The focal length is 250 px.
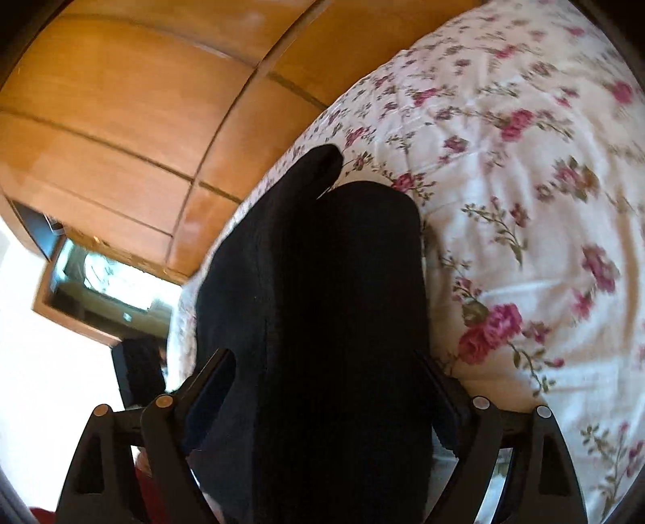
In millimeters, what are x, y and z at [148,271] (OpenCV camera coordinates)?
(-1773, -83, 2113)

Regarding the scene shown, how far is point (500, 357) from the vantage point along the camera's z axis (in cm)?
8.0

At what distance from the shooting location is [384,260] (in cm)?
10.9

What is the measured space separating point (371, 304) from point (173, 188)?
2.531ft

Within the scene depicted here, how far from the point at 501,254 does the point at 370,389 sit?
8.5 cm

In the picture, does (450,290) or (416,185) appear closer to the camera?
(450,290)

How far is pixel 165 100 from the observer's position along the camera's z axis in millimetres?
354

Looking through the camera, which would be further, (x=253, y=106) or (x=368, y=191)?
(x=253, y=106)

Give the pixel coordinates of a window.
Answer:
[105, 290]

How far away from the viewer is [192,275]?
120.8 cm

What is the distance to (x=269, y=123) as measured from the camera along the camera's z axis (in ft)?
1.444

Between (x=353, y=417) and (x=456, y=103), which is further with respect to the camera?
(x=456, y=103)

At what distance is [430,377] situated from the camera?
85 mm

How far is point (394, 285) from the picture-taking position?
106 millimetres

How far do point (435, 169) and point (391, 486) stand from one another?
17.9cm

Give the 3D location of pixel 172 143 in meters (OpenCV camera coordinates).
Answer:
(-0.376, -0.346, 0.474)

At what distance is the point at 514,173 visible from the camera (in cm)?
9.2

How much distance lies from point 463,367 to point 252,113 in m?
0.542
